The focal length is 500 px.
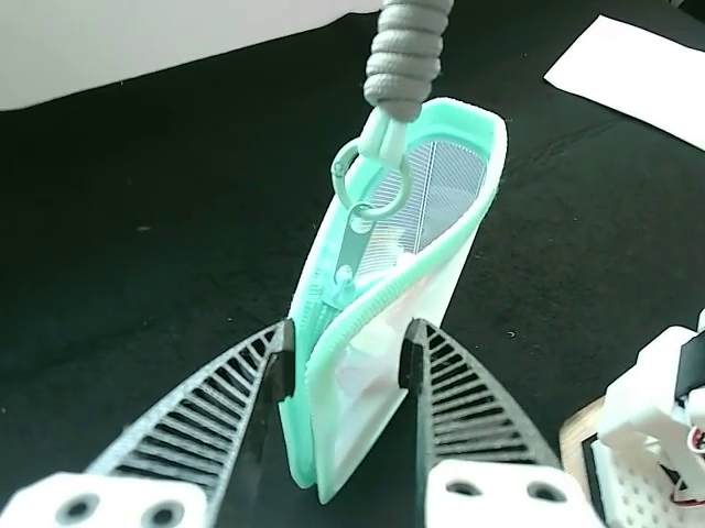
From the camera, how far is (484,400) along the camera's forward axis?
107mm

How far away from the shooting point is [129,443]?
9.0cm

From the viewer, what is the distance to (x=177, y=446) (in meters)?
0.091

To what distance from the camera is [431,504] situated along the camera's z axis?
76 millimetres

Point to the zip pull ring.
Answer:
[370,183]

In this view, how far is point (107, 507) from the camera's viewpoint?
7.2cm

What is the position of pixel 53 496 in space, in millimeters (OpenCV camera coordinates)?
(-42, 35, 72)

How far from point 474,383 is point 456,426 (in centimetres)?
1.5

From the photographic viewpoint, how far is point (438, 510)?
0.251ft

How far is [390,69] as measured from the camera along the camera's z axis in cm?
11.8

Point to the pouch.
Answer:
(435, 215)

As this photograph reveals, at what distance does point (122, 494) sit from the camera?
0.240 ft

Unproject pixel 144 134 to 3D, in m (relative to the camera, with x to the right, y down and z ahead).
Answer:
(-0.183, -0.115, 0.469)
